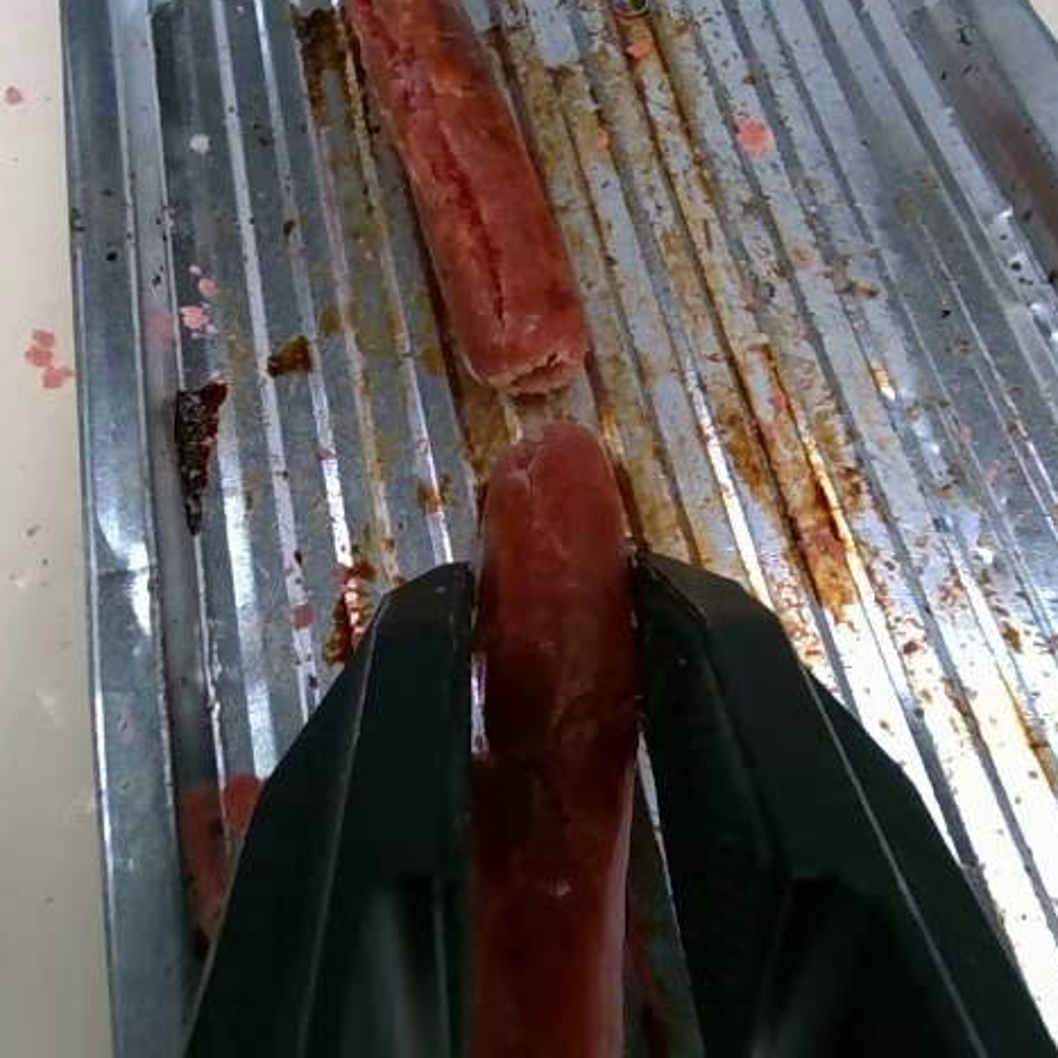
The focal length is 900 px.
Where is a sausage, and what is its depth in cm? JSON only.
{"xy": [549, 721], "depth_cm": 8.7}
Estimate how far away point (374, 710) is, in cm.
6.9
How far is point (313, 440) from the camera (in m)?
0.129
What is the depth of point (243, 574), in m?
0.121
